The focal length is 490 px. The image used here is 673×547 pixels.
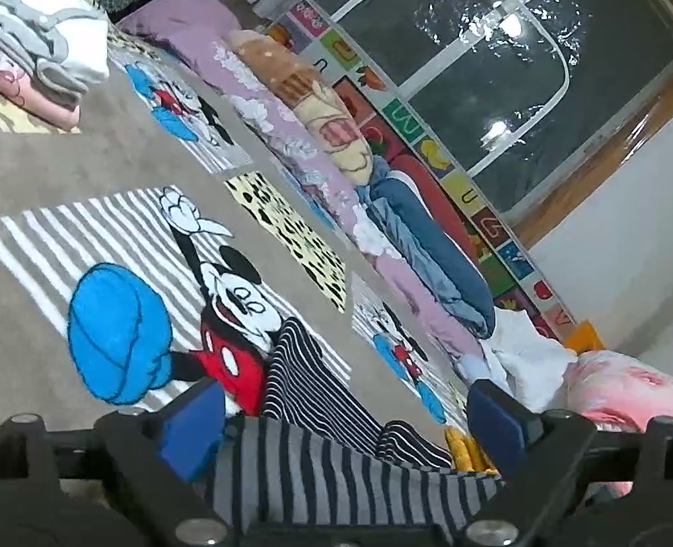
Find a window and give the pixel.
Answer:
[511, 41]

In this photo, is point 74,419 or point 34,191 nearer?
point 74,419

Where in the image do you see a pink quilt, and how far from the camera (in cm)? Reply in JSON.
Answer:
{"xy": [648, 395], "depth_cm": 101.0}

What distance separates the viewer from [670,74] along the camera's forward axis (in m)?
1.696

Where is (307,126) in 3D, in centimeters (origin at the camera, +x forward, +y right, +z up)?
(135.8, -8.3, 41.6)

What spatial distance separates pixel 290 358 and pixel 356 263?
0.731 metres

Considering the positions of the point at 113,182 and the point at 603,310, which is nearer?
the point at 113,182

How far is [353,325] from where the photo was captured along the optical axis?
0.736m

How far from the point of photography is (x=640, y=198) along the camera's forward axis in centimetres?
177.1

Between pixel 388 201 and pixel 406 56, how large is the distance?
705 millimetres

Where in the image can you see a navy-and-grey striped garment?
(345, 483)

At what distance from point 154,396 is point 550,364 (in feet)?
4.747

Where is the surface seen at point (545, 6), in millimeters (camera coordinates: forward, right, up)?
(1632, 827, 1063)

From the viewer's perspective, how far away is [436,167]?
5.713ft

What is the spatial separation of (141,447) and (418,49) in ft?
6.084

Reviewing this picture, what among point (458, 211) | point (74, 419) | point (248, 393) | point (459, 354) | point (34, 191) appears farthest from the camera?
point (458, 211)

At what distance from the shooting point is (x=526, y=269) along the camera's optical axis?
1827 millimetres

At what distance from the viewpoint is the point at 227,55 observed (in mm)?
1285

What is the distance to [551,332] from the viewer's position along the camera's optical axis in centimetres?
188.6

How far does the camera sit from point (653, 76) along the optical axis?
1.700 metres
